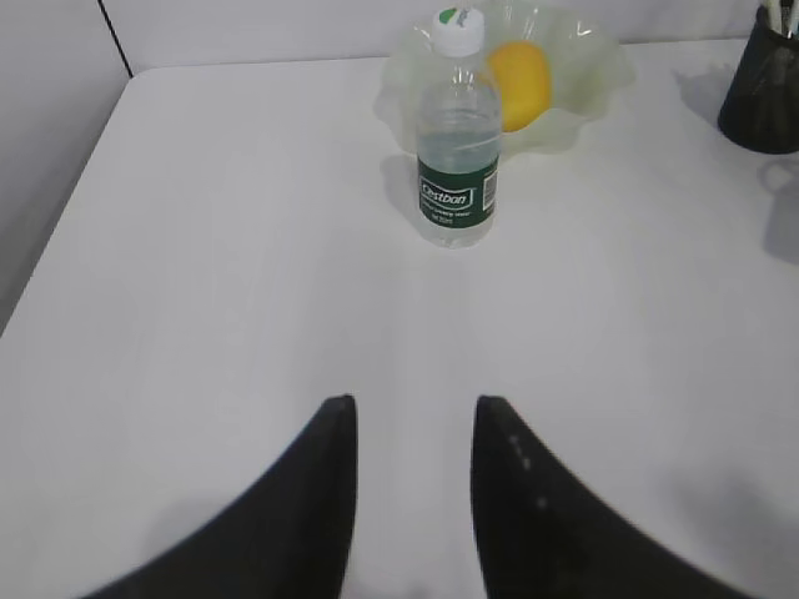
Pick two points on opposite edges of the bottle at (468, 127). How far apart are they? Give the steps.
Real span: about 5.5 cm
Opposite edges: (417, 127), (501, 127)
Span in the image = 501 - 417 = 84 px
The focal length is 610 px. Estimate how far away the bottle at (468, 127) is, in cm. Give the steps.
Depth = focal length * real span / span in the image = 610 * 5.5 / 84 = 39.9 cm
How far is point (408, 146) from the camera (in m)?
0.560
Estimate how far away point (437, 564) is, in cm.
32.6
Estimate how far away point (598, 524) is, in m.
0.075
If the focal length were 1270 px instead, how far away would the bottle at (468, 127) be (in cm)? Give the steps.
Depth = focal length * real span / span in the image = 1270 * 5.5 / 84 = 83.2 cm
